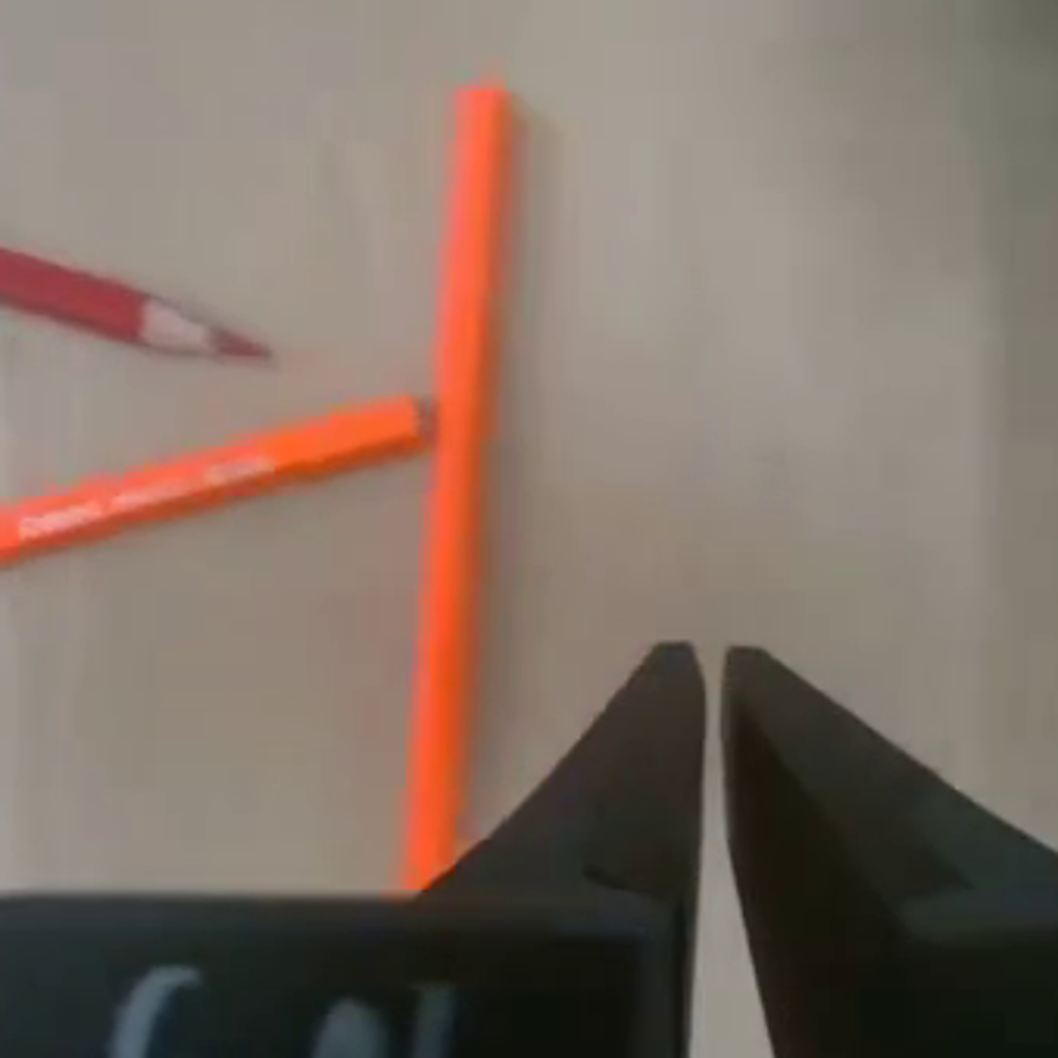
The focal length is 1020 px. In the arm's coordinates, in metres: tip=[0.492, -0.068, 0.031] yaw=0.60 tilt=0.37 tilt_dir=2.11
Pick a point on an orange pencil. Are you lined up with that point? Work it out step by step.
Orange pencil: at (469, 282)
Spot straight below the gripper: (676, 686)
Offset right in the image ≈ -0.029 m
Offset up in the image ≈ 0.055 m
Image right, in the arm's axes = (cos(yaw), sin(yaw)) = (cos(0.60), sin(0.60)) = (0.825, 0.565)
Image up, in the arm's axes = (-sin(yaw), cos(yaw)) = (-0.565, 0.825)
Move = offset right · image right + offset up · image up = -0.029 · (0.825, 0.565) + 0.055 · (-0.565, 0.825) = (-0.055, 0.029) m
New position = tip + move = (0.492, -0.068) + (-0.055, 0.029) = (0.437, -0.039) m
Length of the move = √((-0.055)² + 0.029²) = 0.062 m
Lined up (within 0.02 m)? 0.062 ≥ 0.02, so no
